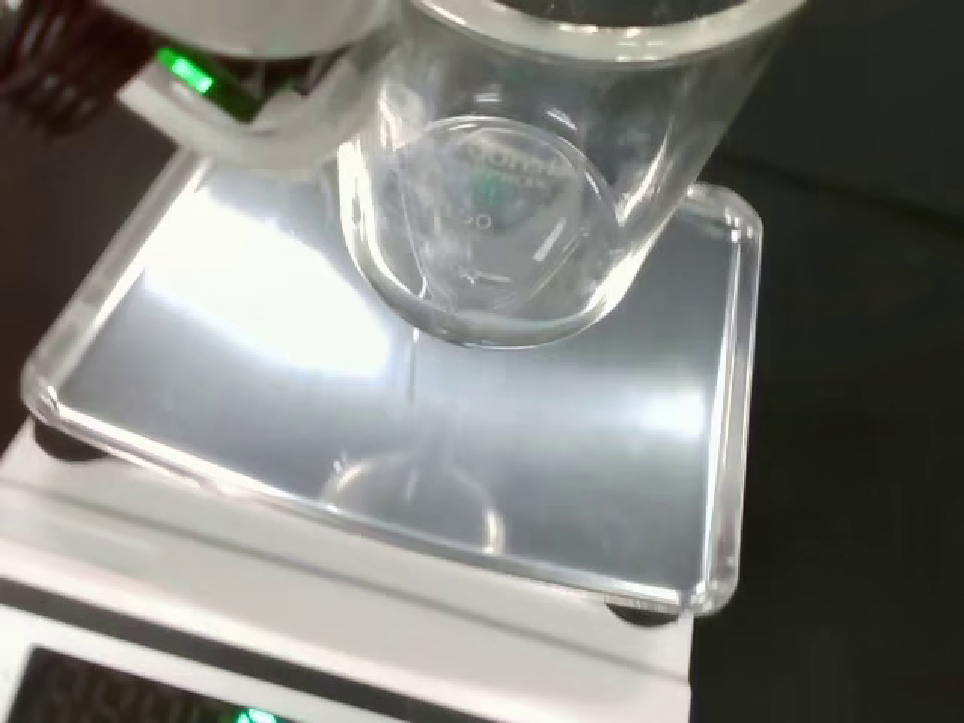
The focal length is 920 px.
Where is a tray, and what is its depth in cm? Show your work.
Position in the image: (226, 354)
Endpoints: (37, 352), (746, 403)
Size in the image = √((746 - 37)² + (403 - 352)²) = 711 px
Real size ≈ 19.4 cm
Depth = focal length × real size / size in the image = 920 × 19.4 / 711 = 25.1 cm
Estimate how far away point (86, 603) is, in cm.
22.4
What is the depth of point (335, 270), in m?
0.274
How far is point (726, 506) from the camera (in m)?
0.247
